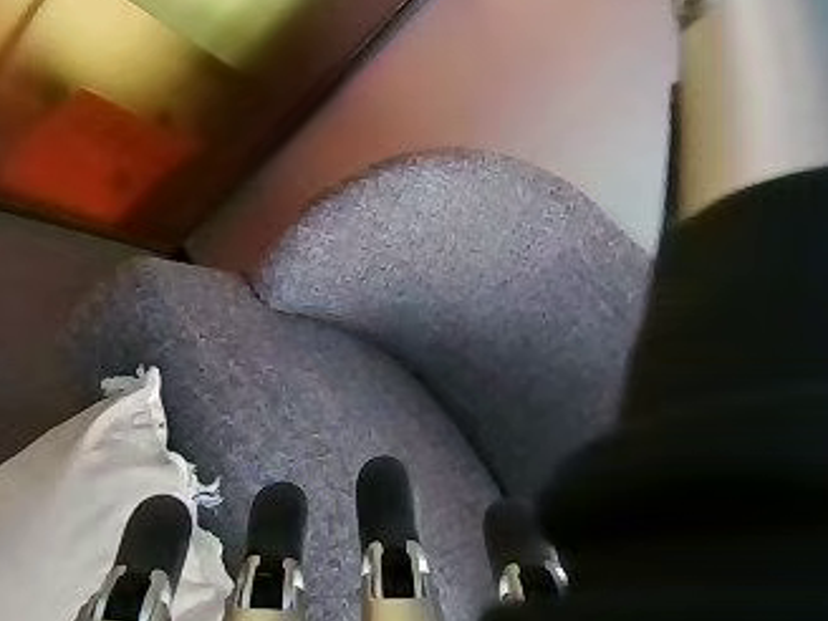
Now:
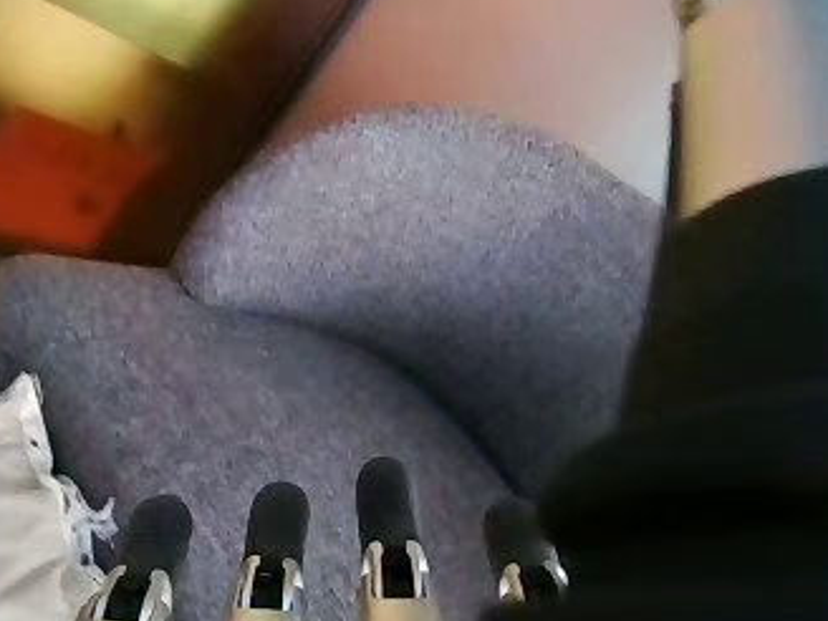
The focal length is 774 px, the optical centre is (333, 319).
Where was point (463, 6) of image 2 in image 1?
[492, 44]
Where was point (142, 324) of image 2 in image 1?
[232, 326]
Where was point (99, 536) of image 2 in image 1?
[206, 506]
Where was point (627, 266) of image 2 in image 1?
[618, 306]
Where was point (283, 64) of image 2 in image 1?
[319, 71]
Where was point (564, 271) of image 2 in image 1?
[563, 303]
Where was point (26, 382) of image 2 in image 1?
[153, 373]
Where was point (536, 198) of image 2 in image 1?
[550, 239]
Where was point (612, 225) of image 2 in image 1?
[610, 270]
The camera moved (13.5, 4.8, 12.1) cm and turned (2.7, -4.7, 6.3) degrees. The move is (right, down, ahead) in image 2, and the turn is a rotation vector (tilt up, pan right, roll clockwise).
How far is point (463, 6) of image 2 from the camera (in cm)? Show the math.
Same point in image 1: (492, 44)
Lens distortion: small
Corrected for the turn = (492, 44) rotated by (-2.7, 4.7, -6.3) degrees = (527, 60)
Shift in x = 527 - 463 = 64 px
Pixels from centre = 527 - 333 = 194 px
Depth = (focal length * move right - pixels from centre * move ahead) / shift = (774 * 13.5 - 194 * 12.1) / 64 = (10449 - 2347.4) / 64 = 8101.6 / 64 = 126.6 cm
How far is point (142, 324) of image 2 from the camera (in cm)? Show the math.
Same point in image 1: (232, 326)
Lens distortion: small
Corrected for the turn = (232, 326) rotated by (-2.7, 4.7, -6.3) degrees = (299, 370)
Shift in x = 299 - 142 = 157 px
Pixels from centre = 299 - 333 = -34 px
Depth = (focal length * move right - pixels from centre * move ahead) / shift = (774 * 13.5 - (-34) * 12.1) / 157 = (10449 - (-411.4)) / 157 = 10860.4 / 157 = 69.2 cm
